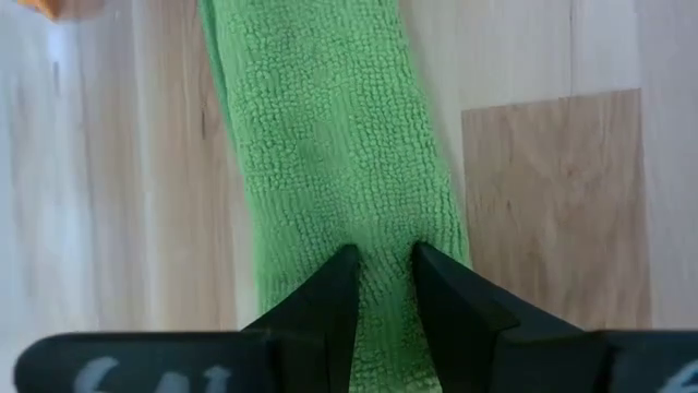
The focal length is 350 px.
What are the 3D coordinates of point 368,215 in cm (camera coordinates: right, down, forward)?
(0.5, 0.4, 10.8)

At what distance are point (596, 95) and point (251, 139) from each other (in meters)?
0.10

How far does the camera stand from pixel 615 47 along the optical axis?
9.0 centimetres

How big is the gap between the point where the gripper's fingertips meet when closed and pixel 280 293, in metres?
0.04

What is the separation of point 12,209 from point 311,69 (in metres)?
0.17

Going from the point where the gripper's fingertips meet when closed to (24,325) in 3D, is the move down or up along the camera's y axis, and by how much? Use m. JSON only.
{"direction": "down", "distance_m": 0.042}

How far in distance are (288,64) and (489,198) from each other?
0.244 ft

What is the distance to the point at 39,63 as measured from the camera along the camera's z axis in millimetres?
155

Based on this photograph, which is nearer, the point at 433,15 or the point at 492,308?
the point at 492,308

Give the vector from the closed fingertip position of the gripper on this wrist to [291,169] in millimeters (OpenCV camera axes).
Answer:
(-29, -29, 3)

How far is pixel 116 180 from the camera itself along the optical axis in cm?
14.5

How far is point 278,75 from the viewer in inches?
4.46

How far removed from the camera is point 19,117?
16.2 centimetres

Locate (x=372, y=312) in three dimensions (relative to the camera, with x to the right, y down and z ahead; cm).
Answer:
(0.6, 3.4, 10.6)

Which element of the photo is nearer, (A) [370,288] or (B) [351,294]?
(B) [351,294]

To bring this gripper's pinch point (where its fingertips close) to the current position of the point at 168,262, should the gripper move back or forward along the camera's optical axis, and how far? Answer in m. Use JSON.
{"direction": "forward", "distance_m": 0.030}

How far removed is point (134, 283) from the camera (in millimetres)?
147

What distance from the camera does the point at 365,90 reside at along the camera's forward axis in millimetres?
108

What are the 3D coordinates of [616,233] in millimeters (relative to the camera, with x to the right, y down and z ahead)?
(70, 9, 92)

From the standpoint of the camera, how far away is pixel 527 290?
3.94 inches

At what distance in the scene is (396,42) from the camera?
0.349ft

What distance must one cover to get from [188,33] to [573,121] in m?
0.13

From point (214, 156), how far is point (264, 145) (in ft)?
0.09

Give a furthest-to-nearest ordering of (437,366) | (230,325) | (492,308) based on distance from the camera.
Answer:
(230,325)
(437,366)
(492,308)

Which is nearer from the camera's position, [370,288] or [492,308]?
[492,308]

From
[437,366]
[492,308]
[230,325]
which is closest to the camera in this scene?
[492,308]

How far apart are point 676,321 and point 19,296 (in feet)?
0.85
